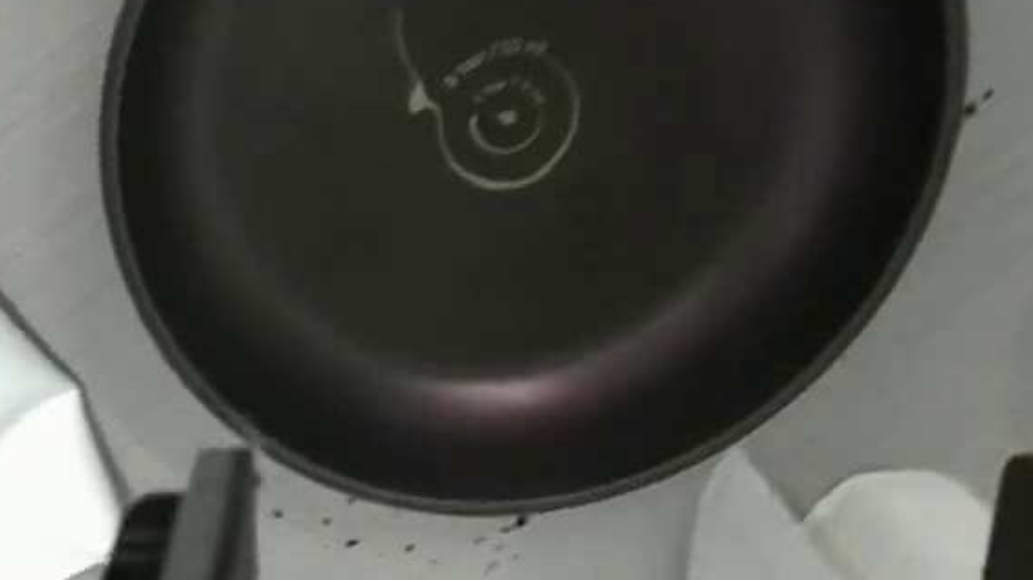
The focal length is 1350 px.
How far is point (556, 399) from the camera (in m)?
0.541
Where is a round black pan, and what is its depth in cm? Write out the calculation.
Pixel: (538, 57)
Edges: (104, 105), (959, 93)
Size in the image = sqrt((959 - 104)^2 + (105 - 93)^2) = 855 px
Actual size: about 28.7 cm
Depth = focal length * actual size / size in the image = 1350 * 28.7 / 855 = 45.3 cm
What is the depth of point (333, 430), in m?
0.522
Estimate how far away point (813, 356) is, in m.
0.499
